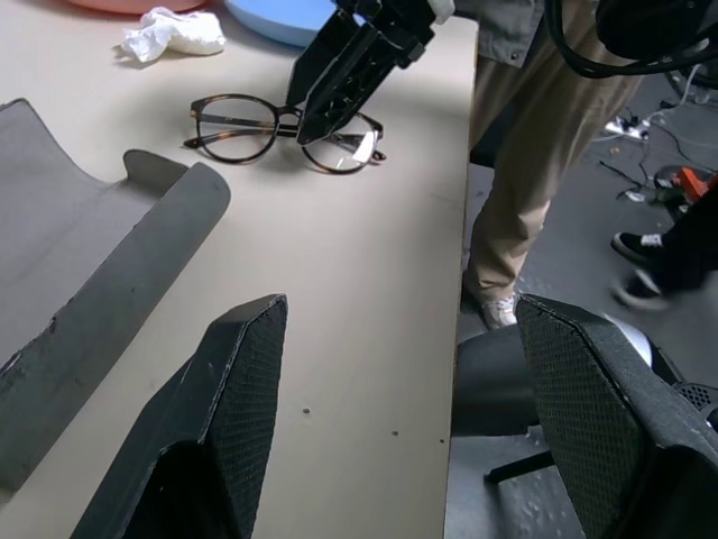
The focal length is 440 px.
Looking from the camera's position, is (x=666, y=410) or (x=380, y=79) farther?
(x=380, y=79)

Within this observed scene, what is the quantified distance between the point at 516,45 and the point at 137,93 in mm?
573

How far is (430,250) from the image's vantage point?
0.246 metres

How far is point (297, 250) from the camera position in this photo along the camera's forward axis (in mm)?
231

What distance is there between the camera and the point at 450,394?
0.607ft

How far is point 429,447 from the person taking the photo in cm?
16.8

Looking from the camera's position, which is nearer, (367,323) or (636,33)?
(367,323)

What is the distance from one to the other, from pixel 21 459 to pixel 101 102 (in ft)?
0.813

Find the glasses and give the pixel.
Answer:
(287,129)

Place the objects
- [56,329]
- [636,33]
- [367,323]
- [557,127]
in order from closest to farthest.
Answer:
[56,329], [367,323], [636,33], [557,127]

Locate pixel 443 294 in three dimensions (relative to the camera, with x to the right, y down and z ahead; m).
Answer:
(0.044, 0.012, 0.225)

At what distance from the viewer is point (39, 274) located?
0.199 m

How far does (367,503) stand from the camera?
0.151 meters

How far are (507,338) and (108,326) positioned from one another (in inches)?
13.13

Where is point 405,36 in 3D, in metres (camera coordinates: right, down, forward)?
(0.026, -0.127, 0.240)

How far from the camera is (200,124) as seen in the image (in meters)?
0.298

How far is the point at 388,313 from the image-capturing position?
211 mm

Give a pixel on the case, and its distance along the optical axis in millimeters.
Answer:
(101,280), 161 millimeters

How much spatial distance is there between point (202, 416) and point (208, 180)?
0.177 meters
